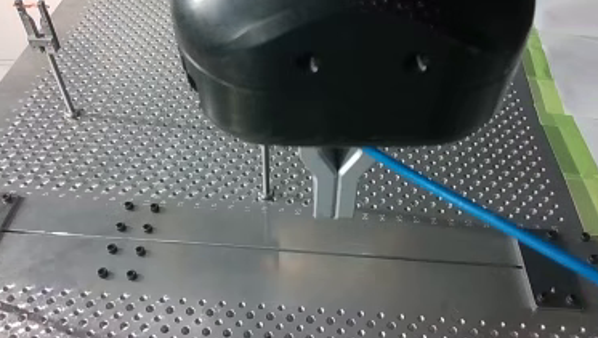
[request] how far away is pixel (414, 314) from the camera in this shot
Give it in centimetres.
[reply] approx. 49.0 cm
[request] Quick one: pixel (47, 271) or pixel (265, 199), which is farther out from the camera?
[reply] pixel (265, 199)
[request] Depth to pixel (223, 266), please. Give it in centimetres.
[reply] approx. 52.1 cm
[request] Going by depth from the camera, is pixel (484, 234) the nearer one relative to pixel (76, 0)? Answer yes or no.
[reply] yes
